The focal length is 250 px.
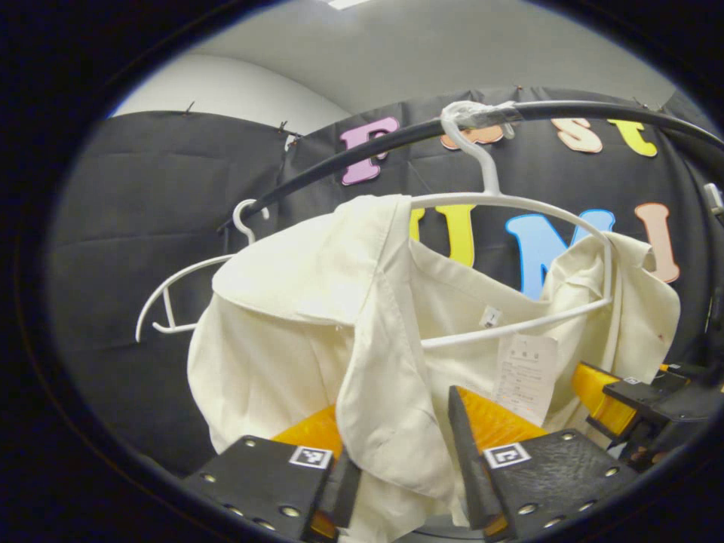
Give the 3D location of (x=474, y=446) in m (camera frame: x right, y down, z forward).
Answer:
(0.037, 0.074, 0.059)

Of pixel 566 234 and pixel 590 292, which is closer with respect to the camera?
pixel 590 292

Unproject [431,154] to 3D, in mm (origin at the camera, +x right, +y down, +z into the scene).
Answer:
(238, -499, 776)

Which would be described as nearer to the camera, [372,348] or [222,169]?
[372,348]

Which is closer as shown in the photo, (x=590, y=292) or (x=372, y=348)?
(x=372, y=348)

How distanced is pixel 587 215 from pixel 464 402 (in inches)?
29.81

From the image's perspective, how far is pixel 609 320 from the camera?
123 millimetres

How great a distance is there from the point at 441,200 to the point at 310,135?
4.295ft

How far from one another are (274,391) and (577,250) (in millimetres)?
264

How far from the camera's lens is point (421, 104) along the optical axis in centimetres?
79.9

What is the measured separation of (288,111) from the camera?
149.5 centimetres

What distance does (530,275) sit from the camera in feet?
1.921

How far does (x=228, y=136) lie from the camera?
0.904 metres

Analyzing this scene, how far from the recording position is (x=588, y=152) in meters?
0.444

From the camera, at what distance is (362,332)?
98 mm

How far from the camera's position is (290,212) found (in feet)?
3.467

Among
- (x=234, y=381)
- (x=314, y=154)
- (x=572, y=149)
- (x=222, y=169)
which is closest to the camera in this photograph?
(x=234, y=381)

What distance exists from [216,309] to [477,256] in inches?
28.56

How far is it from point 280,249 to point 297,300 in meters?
0.042

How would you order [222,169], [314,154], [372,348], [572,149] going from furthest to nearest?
[314,154] → [222,169] → [572,149] → [372,348]

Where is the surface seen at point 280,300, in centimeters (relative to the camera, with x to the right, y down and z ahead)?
(-4.0, 1.6, 11.2)

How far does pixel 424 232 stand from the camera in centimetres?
78.3

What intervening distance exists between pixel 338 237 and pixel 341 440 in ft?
0.364
